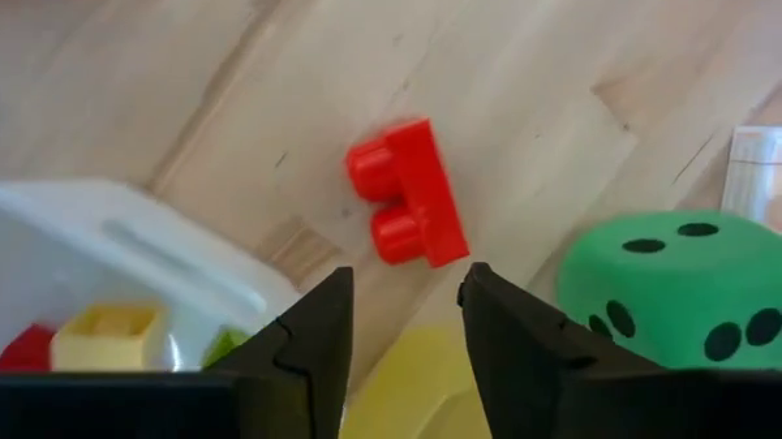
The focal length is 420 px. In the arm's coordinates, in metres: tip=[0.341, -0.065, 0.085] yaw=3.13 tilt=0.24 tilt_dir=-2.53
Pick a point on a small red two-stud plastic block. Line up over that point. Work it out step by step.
Small red two-stud plastic block: pixel (395, 167)
Spot straight below the gripper: (350, 206)
Error right in the image ≈ 0.016 m
Error up in the image ≈ 0.021 m
Image right, in the arm's axes = (cos(yaw), sin(yaw)) = (cos(3.13), sin(3.13)) = (-1.000, 0.012)
Image up, in the arm's axes = (-sin(yaw), cos(yaw)) = (-0.012, -1.000)
Move = error right × image right + error up × image up = 0.016 × (-1.000, 0.012) + 0.021 × (-0.012, -1.000) = (-0.016, -0.021) m
New position = tip + move = (0.341, -0.065) + (-0.016, -0.021) = (0.325, -0.086) m
Length of the move = √((-0.016)² + (-0.021)²) = 0.026 m
Already lined up (within 0.02 m)? 0.026 ≥ 0.02, so no
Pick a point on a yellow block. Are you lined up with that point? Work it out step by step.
Yellow block: pixel (419, 400)
Spot straight below the gripper: (350, 206)
Error right in the image ≈ 0.019 m
Error up in the image ≈ -0.069 m
Image right, in the arm's axes = (cos(yaw), sin(yaw)) = (cos(3.13), sin(3.13)) = (-1.000, 0.012)
Image up, in the arm's axes = (-sin(yaw), cos(yaw)) = (-0.012, -1.000)
Move = error right × image right + error up × image up = 0.019 × (-1.000, 0.012) + (-0.069) × (-0.012, -1.000) = (-0.018, 0.069) m
New position = tip + move = (0.341, -0.065) + (-0.018, 0.069) = (0.323, 0.004) m
Length of the move = √((-0.018)² + 0.069²) = 0.071 m
Lined up (within 0.02 m)? 0.071 ≥ 0.02, so no
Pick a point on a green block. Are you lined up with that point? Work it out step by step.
Green block: pixel (670, 275)
Spot straight below the gripper: (350, 206)
Error right in the image ≈ 0.122 m
Error up in the image ≈ -0.021 m
Image right, in the arm's axes = (cos(yaw), sin(yaw)) = (cos(3.13), sin(3.13)) = (-1.000, 0.012)
Image up, in the arm's axes = (-sin(yaw), cos(yaw)) = (-0.012, -1.000)
Move = error right × image right + error up × image up = 0.122 × (-1.000, 0.012) + (-0.021) × (-0.012, -1.000) = (-0.122, 0.022) m
New position = tip + move = (0.341, -0.065) + (-0.122, 0.022) = (0.219, -0.043) m
Length of the move = √((-0.122)² + 0.022²) = 0.124 m
Lined up (within 0.02 m)? 0.124 ≥ 0.02, so no
